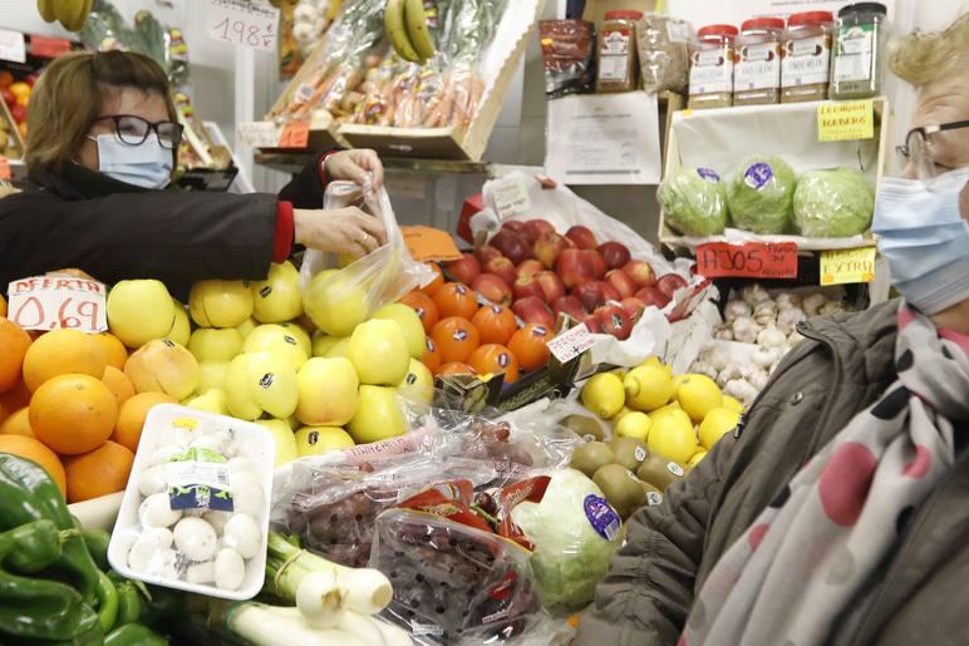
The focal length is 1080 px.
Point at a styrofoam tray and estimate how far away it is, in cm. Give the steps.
Pixel: (133, 493)
Endpoints: (170, 588), (210, 413)
Apparent size = sqrt((210 - 170)^2 + (588 - 413)^2) = 180 px
Actual size: about 19.1 cm
Distance = focal length * actual size / apparent size = 1080 * 19.1 / 180 = 114.6 cm
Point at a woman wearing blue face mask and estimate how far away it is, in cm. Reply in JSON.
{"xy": [134, 196], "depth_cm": 158.6}
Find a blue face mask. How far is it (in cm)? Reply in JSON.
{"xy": [938, 241], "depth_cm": 94.7}
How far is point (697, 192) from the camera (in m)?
2.251
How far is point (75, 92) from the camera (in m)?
1.725
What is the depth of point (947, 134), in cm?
95.9
